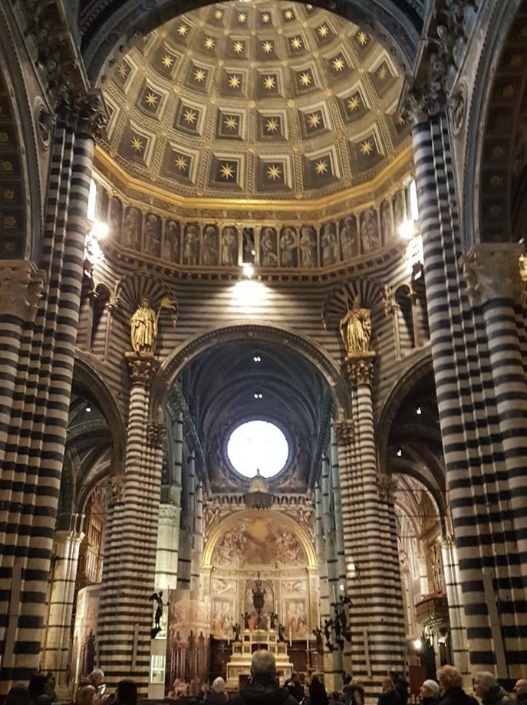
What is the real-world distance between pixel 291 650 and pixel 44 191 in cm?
3033

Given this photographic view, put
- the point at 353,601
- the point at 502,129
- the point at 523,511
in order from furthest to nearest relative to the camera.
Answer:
the point at 353,601
the point at 502,129
the point at 523,511

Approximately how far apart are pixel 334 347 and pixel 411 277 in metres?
4.19

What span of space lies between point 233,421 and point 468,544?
108ft

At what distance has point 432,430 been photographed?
2931 cm

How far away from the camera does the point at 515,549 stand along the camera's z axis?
1118cm

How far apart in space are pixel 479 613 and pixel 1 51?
13.3 metres

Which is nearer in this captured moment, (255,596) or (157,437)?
(157,437)

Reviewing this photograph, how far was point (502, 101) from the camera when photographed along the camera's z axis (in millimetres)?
13484

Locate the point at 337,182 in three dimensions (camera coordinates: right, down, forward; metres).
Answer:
(3.19, -7.26, 29.18)

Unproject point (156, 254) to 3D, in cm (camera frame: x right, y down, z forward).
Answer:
(-446, -403, 2791)

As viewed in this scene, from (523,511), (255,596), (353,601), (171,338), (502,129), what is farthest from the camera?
(255,596)

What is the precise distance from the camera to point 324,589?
3477 cm

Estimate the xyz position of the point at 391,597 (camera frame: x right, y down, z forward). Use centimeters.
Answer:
(440, 842, 2262)

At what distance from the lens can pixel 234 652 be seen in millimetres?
34754

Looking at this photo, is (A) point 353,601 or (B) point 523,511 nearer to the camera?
(B) point 523,511

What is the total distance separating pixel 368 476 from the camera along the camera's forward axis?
24465mm

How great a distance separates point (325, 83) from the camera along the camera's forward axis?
94.4 feet

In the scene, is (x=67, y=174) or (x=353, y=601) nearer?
(x=67, y=174)

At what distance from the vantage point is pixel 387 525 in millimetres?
23976

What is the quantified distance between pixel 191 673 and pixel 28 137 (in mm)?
28842

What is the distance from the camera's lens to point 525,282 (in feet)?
42.9

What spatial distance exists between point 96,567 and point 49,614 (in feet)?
26.5
